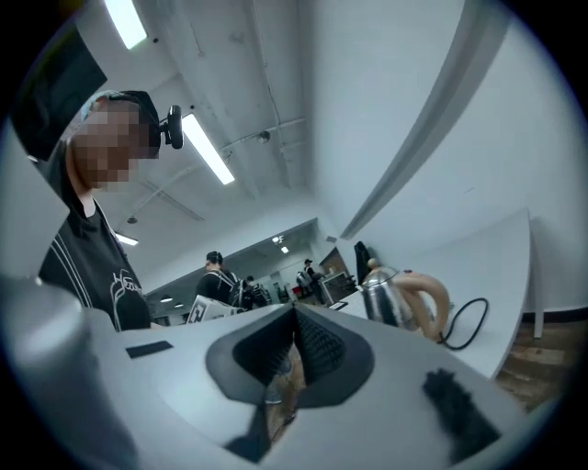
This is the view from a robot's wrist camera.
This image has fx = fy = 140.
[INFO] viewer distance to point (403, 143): 65.7 cm
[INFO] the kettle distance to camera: 22.4 cm
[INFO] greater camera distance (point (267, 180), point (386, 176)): point (267, 180)
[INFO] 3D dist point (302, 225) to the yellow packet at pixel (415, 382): not in the image
